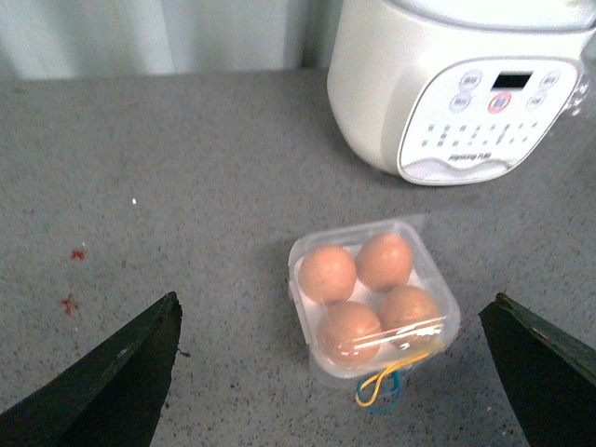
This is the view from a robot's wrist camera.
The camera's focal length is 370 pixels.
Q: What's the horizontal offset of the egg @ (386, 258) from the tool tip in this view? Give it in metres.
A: 0.054 metres right.
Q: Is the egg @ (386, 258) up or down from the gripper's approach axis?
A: Down.
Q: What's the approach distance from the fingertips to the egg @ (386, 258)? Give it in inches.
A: 5.5 inches.
